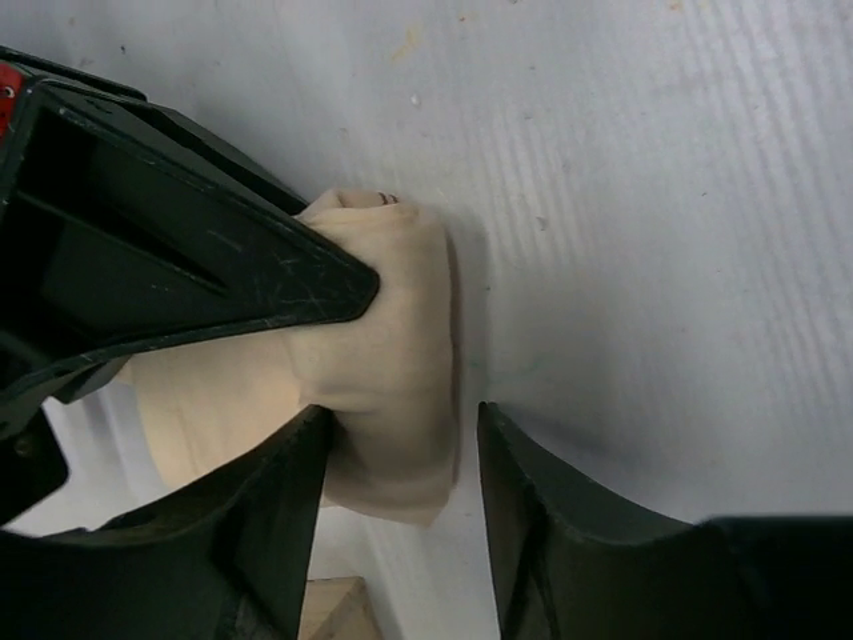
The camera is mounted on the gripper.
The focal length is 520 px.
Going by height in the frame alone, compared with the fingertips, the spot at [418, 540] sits lower.
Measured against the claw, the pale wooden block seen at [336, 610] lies left.
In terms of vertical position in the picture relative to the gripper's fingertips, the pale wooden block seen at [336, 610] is further down.
